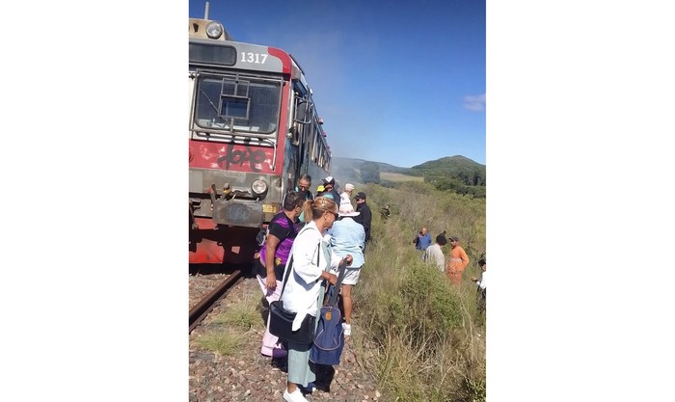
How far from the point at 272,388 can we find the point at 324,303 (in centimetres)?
63

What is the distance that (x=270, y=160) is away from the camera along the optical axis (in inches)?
145

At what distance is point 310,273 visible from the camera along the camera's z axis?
2.14 meters

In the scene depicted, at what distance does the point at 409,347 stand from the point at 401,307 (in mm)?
507

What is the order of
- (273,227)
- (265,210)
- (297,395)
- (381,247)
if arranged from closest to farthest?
1. (297,395)
2. (273,227)
3. (265,210)
4. (381,247)

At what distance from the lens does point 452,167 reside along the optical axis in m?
2.47

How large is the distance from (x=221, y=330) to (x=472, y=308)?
2.00 metres

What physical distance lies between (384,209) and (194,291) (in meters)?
5.80

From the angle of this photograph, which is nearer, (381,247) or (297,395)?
(297,395)

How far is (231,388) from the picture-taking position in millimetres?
2064

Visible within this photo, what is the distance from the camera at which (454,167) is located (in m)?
2.42

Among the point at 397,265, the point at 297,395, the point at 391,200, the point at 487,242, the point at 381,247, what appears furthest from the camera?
the point at 391,200

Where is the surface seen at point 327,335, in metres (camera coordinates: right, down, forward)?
(-0.06, 0.80, 2.32)

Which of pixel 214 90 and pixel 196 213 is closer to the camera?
pixel 196 213

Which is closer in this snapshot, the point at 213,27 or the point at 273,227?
the point at 273,227

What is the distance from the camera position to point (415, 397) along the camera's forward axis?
2.19m

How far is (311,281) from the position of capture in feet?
7.07

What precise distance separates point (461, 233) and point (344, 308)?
7.03 feet

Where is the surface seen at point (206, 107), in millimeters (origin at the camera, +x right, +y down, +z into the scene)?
(-1165, -834, 3461)

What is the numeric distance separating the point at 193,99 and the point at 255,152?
0.70 metres

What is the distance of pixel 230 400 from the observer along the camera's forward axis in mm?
1975

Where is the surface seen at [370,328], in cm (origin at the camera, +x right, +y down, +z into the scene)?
(27, 104, 316)

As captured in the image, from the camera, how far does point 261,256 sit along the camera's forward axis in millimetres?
2918
